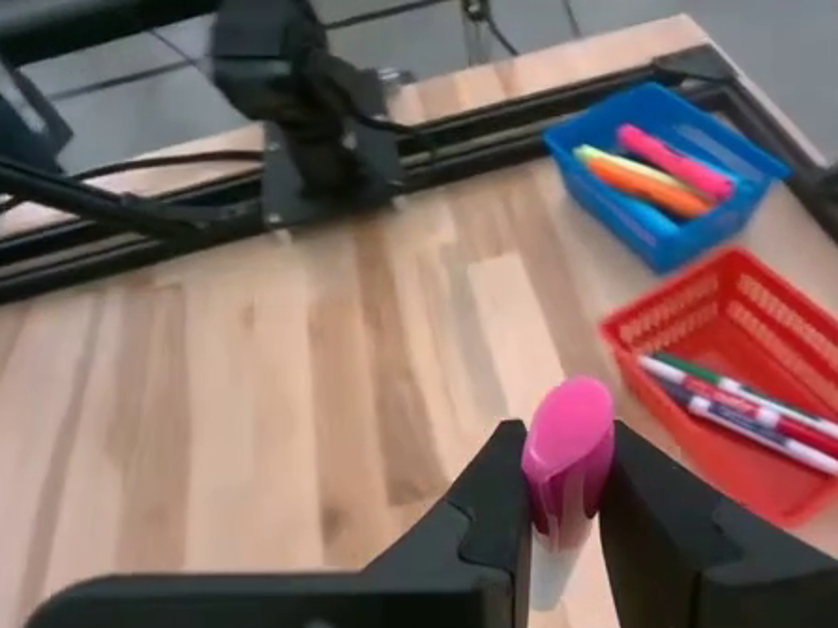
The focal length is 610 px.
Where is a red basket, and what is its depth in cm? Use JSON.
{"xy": [728, 315], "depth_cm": 41.7}
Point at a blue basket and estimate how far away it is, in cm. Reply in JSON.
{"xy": [664, 240], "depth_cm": 41.8}
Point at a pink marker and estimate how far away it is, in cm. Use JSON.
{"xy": [568, 439], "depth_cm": 8.3}
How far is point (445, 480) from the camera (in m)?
0.382
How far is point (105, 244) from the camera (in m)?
0.542
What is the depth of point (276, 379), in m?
0.445
